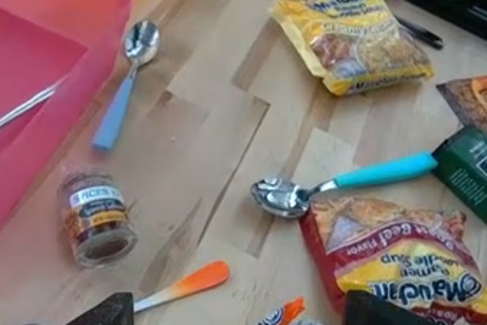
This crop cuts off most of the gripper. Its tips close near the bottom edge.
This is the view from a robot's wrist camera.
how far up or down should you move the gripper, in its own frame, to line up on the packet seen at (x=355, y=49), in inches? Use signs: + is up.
2.6
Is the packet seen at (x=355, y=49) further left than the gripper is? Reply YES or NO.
NO
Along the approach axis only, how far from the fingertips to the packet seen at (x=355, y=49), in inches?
14.7
